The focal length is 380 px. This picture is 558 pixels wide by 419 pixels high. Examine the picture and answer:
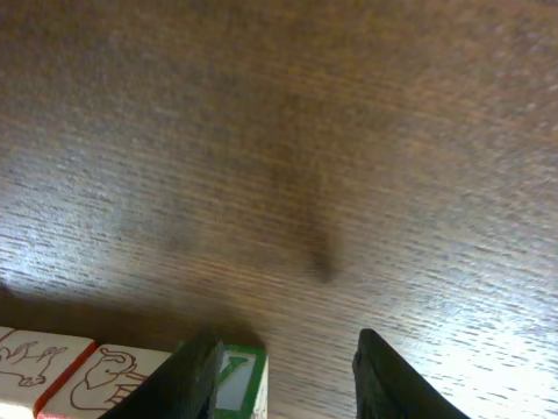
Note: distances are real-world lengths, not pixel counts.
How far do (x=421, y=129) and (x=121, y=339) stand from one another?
0.383ft

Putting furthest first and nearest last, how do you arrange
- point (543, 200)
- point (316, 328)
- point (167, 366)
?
point (316, 328), point (543, 200), point (167, 366)

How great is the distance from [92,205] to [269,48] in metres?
0.070

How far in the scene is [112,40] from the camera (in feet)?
0.327

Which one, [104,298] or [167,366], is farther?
[104,298]

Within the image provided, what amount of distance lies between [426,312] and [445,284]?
0.035ft

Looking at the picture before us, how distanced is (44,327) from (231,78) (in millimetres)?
110

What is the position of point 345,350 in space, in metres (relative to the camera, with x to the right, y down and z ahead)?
(0.021, 0.045, 0.119)

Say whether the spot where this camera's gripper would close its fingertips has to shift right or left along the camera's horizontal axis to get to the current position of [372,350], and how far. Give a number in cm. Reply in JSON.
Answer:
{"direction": "right", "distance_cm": 1.8}

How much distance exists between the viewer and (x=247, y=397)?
0.106 m

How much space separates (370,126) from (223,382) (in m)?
0.084

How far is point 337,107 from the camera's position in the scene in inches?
3.80

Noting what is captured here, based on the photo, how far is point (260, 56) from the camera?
96 millimetres

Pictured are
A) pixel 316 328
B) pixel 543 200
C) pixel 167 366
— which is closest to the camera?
pixel 167 366

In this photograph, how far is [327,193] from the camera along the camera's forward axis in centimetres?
10.4

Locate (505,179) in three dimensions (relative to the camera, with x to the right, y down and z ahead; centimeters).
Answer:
(5.9, -0.8, 9.6)

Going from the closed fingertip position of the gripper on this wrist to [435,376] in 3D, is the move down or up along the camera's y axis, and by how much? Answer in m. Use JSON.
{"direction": "down", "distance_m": 0.018}

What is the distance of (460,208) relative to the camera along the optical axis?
0.100 m

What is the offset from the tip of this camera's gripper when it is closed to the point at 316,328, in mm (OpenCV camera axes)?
(11, 3, 23)

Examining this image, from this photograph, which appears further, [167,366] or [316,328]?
[316,328]

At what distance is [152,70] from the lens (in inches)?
3.96

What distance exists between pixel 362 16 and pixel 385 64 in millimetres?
12

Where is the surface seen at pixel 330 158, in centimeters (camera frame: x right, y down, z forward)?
(1.4, -1.4, 10.1)

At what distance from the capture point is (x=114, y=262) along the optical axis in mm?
121

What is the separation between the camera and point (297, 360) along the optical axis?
0.402ft

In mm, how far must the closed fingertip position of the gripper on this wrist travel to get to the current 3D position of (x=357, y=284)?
30

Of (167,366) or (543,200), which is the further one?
(543,200)
